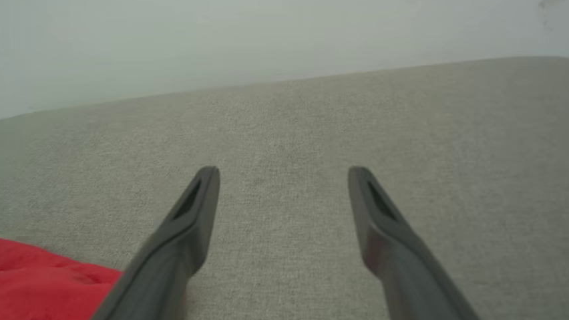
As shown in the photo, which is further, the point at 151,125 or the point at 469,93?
the point at 151,125

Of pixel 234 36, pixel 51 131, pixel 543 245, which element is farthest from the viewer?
pixel 234 36

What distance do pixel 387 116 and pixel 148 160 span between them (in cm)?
27.6

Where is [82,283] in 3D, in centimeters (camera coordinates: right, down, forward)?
(-13.9, 8.5, 21.9)

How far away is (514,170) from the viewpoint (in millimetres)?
278

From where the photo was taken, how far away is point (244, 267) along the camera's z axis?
248mm

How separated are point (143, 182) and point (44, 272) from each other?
0.129 meters

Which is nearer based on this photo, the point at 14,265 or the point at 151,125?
the point at 14,265

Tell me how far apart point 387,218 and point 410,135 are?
26.9cm

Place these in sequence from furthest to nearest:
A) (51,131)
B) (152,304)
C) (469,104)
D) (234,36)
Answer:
(234,36), (51,131), (469,104), (152,304)

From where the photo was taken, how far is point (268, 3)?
576 millimetres

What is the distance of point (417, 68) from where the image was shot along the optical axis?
0.464 m

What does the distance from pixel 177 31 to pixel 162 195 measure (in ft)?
1.393

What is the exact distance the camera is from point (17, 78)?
0.735 metres

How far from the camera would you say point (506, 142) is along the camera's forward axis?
30.4 cm

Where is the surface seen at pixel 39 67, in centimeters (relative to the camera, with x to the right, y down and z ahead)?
(-55.0, -20.9, 70.8)

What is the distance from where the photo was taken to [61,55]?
68.5cm

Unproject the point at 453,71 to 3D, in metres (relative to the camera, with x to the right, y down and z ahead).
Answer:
(0.226, -0.119, 0.432)

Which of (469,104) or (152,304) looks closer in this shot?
(152,304)

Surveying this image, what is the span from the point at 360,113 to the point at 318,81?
12.7 cm

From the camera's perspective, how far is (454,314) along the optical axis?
0.062m

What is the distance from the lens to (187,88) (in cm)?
70.0

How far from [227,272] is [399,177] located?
16.7cm
